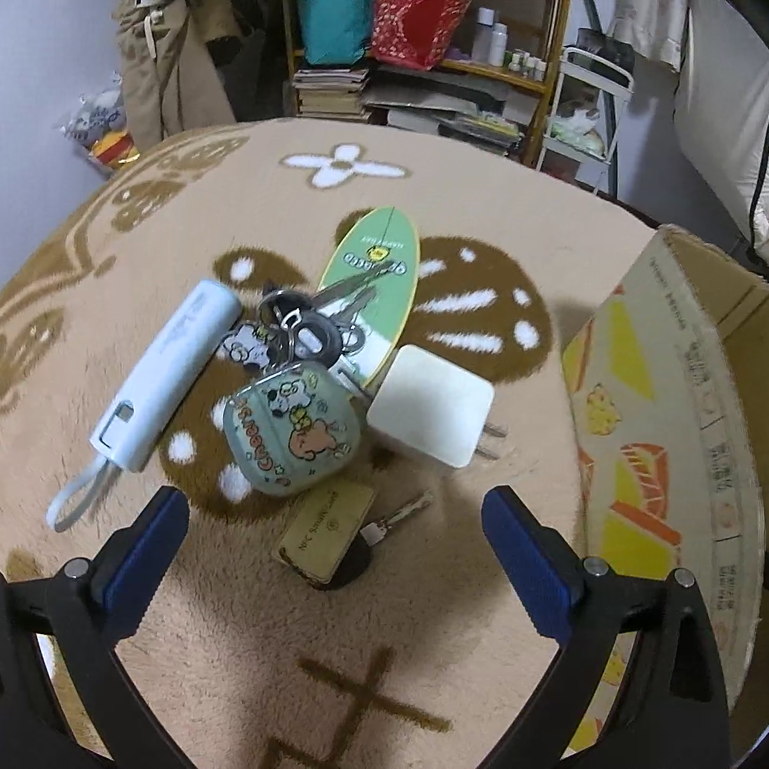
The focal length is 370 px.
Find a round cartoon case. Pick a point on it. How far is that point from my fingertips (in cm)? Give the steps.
Where the fingertips would meet: at (334, 482), depth ≈ 13.1 cm
Round cartoon case: at (293, 425), depth ≈ 15.4 cm
Forward = object depth − fingertip depth = 15.4 − 13.1 = 2.3 cm
Right of the fingertips ≈ -1.8 cm
Down from the fingertips ≈ -1.8 cm
Straight-line distance = √(forward² + right² + down²) = √(2.3² + (-1.8)² + (-1.8)²) = 3.4 cm
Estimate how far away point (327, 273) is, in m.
0.217
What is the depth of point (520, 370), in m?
0.190
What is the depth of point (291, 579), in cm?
14.7
